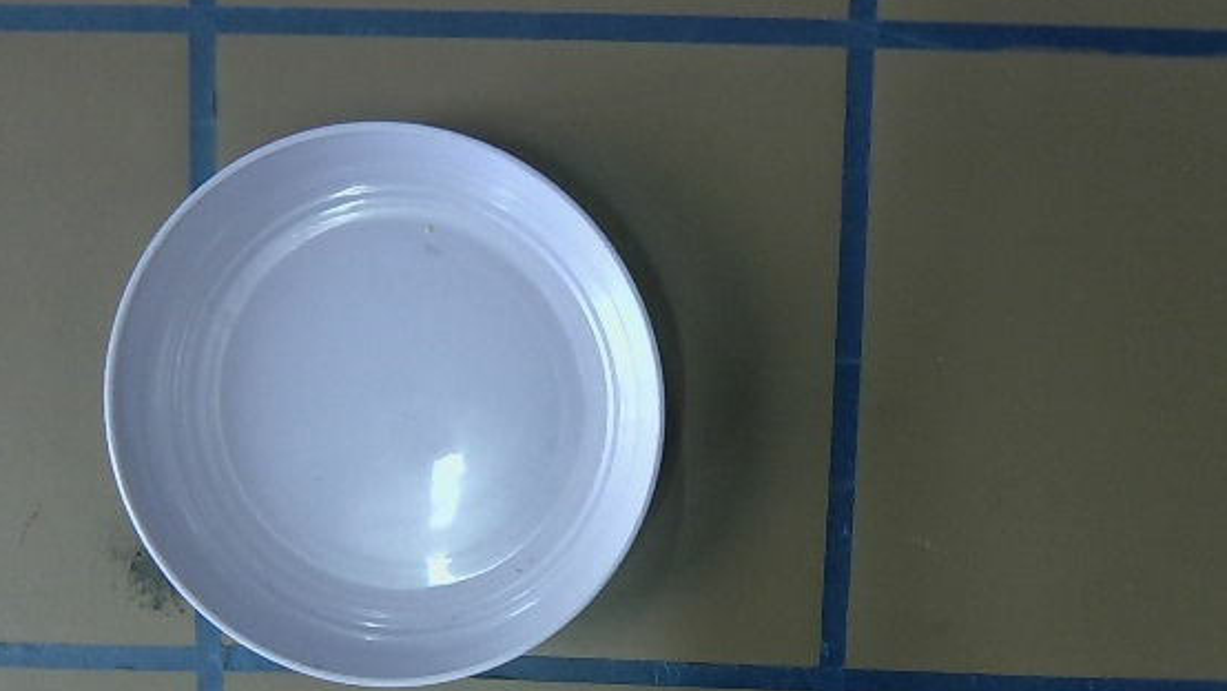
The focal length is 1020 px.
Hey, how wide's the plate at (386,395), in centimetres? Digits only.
20.0
